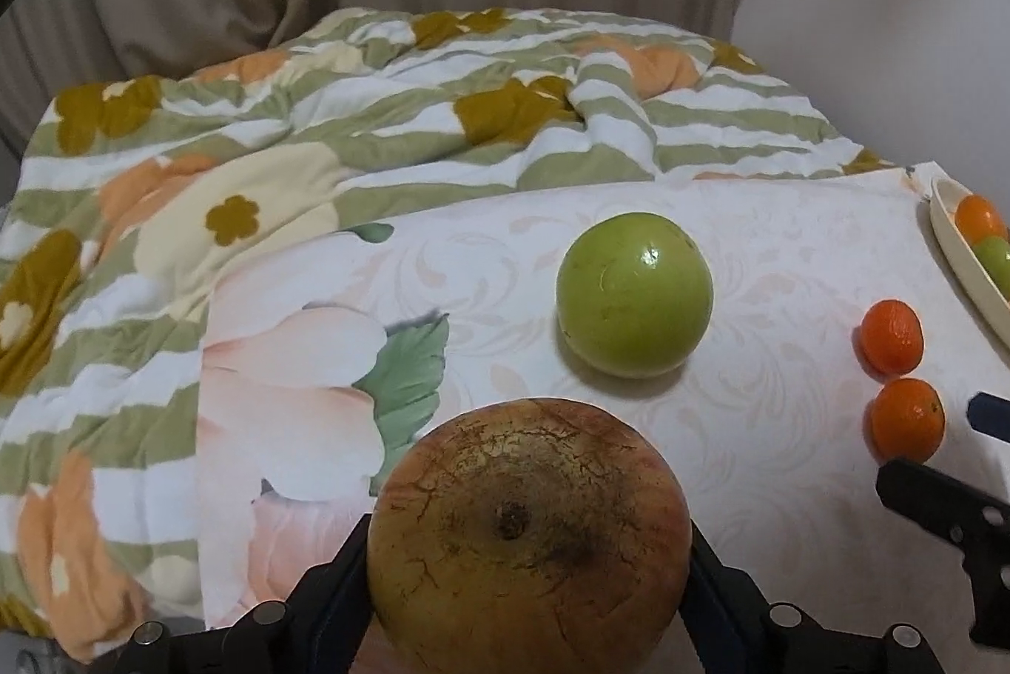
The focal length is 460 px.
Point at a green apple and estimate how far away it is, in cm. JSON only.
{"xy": [633, 280], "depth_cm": 12.4}
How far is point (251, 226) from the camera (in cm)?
41.6
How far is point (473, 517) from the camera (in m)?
0.078
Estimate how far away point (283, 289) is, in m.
0.170
